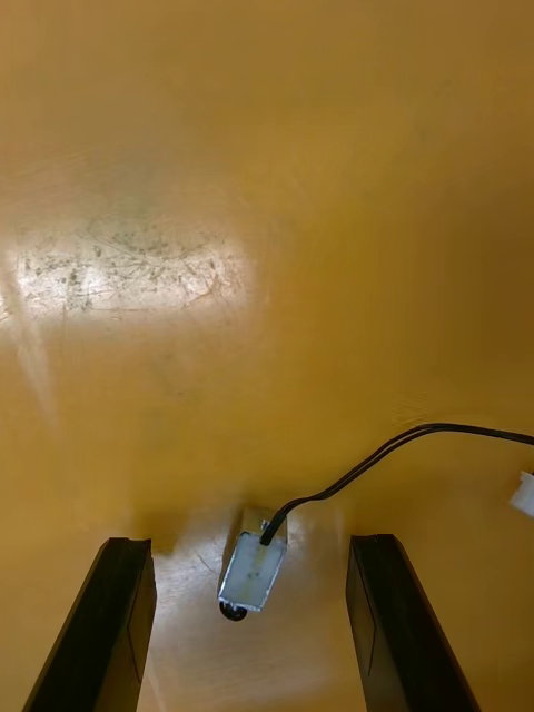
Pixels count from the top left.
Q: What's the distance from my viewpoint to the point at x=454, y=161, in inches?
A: 3.5 inches
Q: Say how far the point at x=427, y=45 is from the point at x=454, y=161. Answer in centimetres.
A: 2.3 centimetres
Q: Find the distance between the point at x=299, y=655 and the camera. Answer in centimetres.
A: 11.4 centimetres
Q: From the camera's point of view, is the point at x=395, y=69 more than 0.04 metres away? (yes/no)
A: Yes
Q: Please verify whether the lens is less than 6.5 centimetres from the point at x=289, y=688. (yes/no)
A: No
